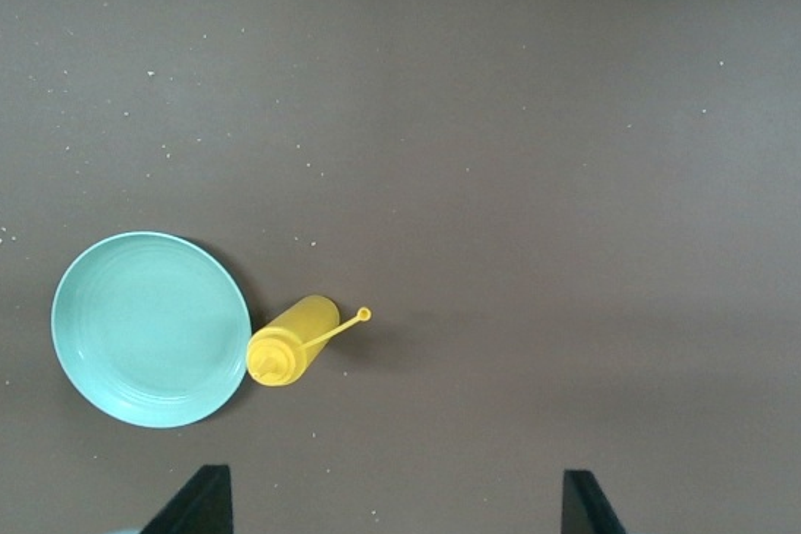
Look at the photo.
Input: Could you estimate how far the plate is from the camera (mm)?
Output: 570
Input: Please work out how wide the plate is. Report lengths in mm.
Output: 197
